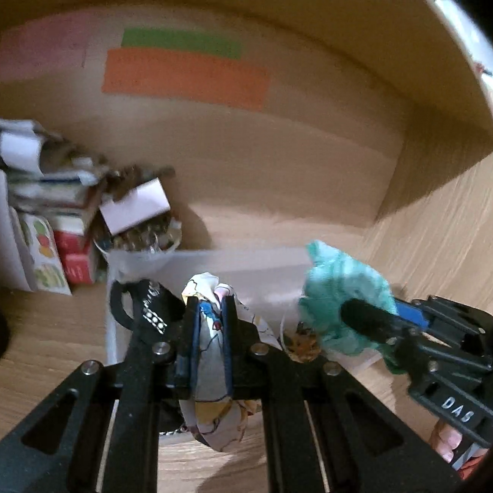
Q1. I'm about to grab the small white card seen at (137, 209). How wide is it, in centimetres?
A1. 3.3 cm

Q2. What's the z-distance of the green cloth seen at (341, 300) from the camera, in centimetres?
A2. 11.7 cm

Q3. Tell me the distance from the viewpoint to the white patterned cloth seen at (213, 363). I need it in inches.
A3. 3.3 in

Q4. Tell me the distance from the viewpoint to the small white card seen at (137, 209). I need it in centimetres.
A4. 23.0 cm

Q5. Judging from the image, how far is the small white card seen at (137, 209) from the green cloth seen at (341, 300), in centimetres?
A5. 20.2 cm

